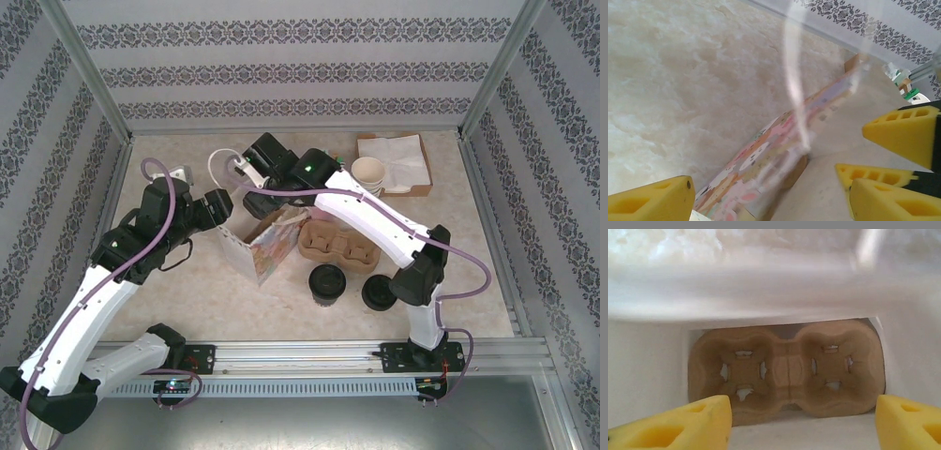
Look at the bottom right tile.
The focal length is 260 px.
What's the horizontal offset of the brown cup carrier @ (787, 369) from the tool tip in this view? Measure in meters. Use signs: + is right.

-0.017

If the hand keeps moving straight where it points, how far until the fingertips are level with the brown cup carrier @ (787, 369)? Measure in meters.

0.172

